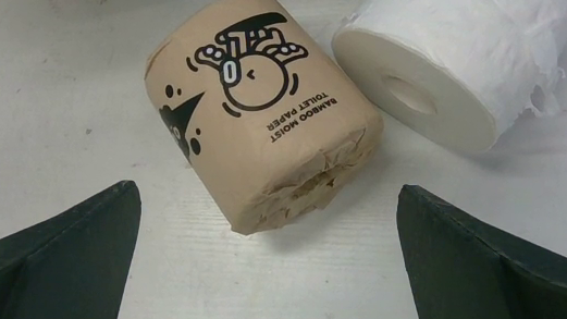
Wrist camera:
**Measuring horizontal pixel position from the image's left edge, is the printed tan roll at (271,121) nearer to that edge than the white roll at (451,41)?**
yes

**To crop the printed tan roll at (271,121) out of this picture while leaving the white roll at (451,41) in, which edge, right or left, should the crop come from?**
left

